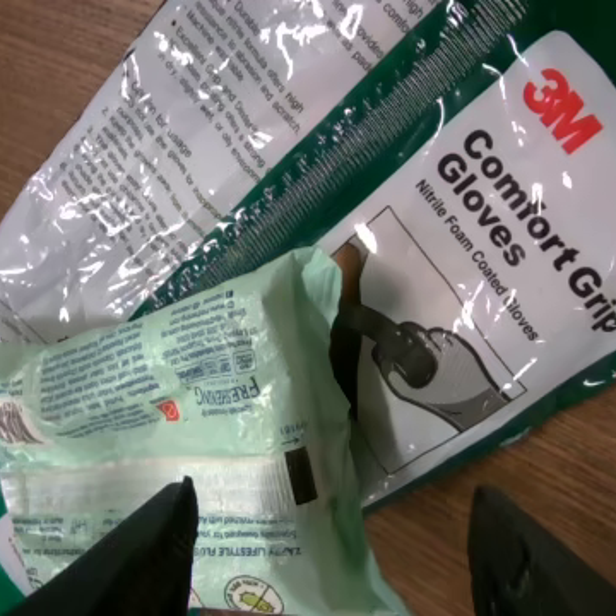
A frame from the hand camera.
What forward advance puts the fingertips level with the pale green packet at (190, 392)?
1.1 inches more.
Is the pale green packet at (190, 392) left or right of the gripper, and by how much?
1.2 inches left or so.
